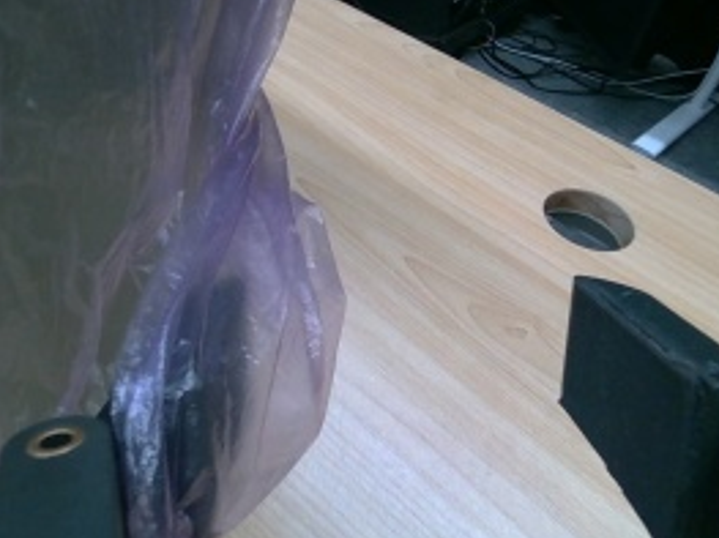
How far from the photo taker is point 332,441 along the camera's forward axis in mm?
217

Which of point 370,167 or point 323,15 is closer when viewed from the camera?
point 370,167

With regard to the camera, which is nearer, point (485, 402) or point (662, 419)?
point (662, 419)

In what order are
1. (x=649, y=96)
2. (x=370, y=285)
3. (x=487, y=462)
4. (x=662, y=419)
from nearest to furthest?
(x=662, y=419)
(x=487, y=462)
(x=370, y=285)
(x=649, y=96)

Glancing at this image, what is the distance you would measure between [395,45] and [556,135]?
0.138m

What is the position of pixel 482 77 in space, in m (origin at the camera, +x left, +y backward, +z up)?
(-0.086, -0.417, 0.134)

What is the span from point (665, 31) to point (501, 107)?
5.088ft

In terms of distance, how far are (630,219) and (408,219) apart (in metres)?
0.125

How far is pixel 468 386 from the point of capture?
0.241 m

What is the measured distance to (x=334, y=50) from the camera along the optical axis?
0.419 meters

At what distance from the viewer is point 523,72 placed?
1.778 meters

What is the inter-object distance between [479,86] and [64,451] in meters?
0.394

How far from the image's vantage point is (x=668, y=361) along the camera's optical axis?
7.4cm

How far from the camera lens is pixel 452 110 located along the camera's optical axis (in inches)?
15.07

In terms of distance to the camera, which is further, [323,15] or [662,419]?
[323,15]

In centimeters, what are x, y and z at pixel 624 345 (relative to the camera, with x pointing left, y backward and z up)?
(-3.7, -8.3, -1.1)

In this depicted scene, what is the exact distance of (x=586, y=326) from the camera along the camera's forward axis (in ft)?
0.307

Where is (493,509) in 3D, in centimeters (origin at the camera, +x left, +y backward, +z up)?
(-4.7, -20.7, -8.4)

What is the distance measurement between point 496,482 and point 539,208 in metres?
0.163

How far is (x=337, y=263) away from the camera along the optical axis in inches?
10.96

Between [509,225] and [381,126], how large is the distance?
0.337ft

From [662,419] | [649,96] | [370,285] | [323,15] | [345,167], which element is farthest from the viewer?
[649,96]

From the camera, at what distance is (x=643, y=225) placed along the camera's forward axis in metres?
0.326
